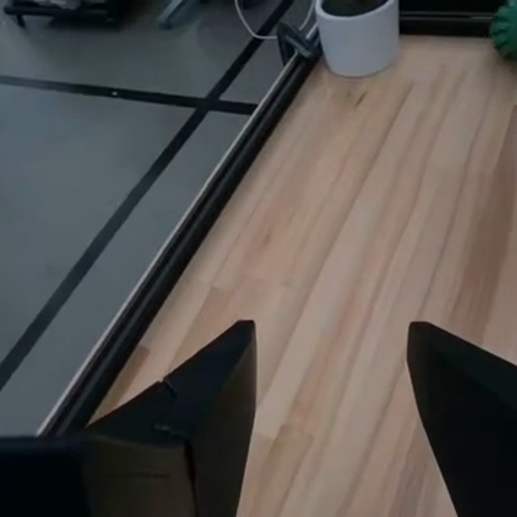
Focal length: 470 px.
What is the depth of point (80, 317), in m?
1.53
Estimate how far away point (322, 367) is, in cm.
37.0
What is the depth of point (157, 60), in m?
2.41
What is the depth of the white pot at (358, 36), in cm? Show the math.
True span ≈ 9.0 cm
Edges: (320, 38), (397, 38)
Apparent span = 397 − 320 = 77 px
Depth = focal length × true span ÷ apparent span = 470 × 9.0 ÷ 77 = 54.9 cm
